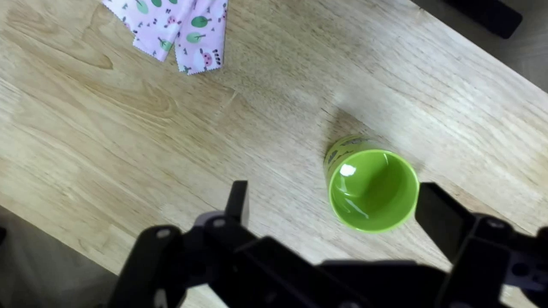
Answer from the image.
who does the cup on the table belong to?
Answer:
can't tell from the photo
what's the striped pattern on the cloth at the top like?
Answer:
it isn't striped, it has leaves and little pictures on it
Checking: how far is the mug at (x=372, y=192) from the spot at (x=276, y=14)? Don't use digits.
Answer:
Twenty-four centimetres
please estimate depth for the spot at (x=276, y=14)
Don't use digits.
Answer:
Thirty-six centimetres
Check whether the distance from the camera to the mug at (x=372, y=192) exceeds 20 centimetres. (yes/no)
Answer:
Yes
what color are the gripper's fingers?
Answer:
black
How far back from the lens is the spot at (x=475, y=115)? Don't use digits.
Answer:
Thirty-seven centimetres
